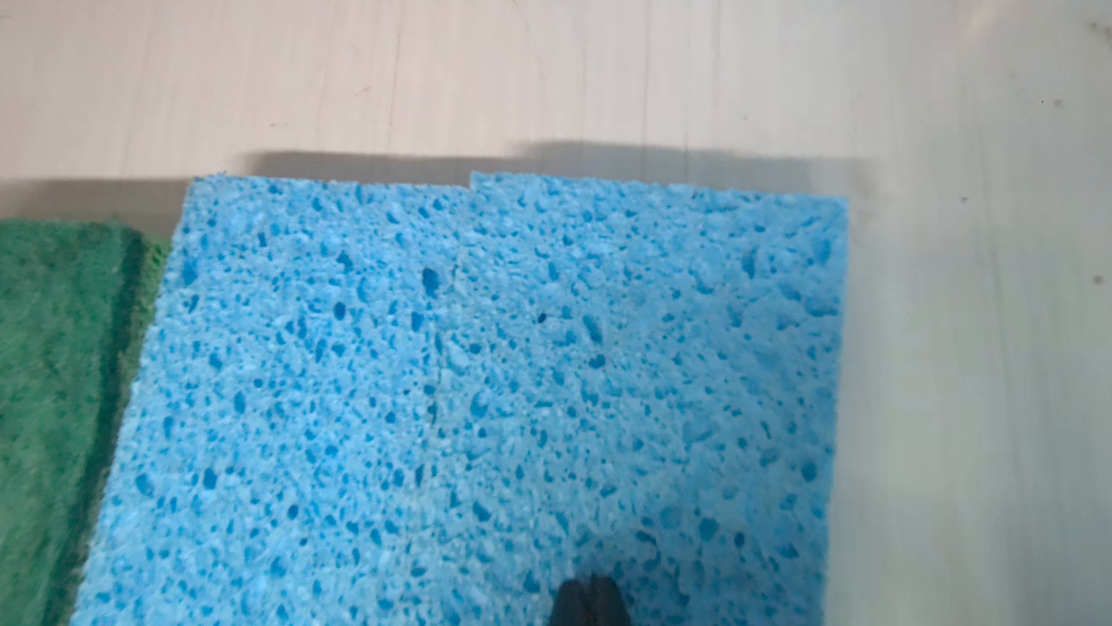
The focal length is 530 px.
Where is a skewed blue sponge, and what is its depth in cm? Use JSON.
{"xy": [488, 392], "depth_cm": 11.2}
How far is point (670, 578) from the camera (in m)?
0.098
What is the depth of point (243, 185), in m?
0.127
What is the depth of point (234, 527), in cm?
11.5
